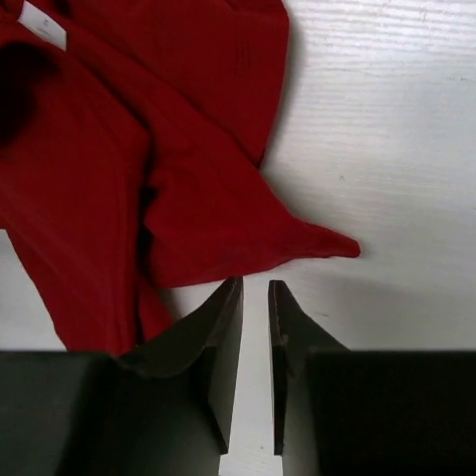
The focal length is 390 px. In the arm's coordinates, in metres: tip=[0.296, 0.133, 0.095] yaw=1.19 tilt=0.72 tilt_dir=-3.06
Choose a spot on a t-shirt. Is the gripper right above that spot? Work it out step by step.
T-shirt: pixel (280, 241)
Where the gripper would land: (297, 255)
Error right in the picture: about -0.007 m
Error up in the picture: about 0.008 m
Picture right, in the arm's axes = (cos(yaw), sin(yaw)) = (cos(1.19), sin(1.19)) = (0.372, 0.928)
Picture up, in the arm's axes = (-sin(yaw), cos(yaw)) = (-0.928, 0.372)
Move = error right * picture right + error up * picture up = -0.007 * (0.372, 0.928) + 0.008 * (-0.928, 0.372) = (-0.010, -0.004) m
Goal = tip + move = (0.296, 0.133) + (-0.010, -0.004) = (0.286, 0.129) m
Length of the move = sqrt((-0.010)^2 + (-0.004)^2) = 0.011 m
Lined up (within 0.02 m)? 0.011 < 0.02, so yes
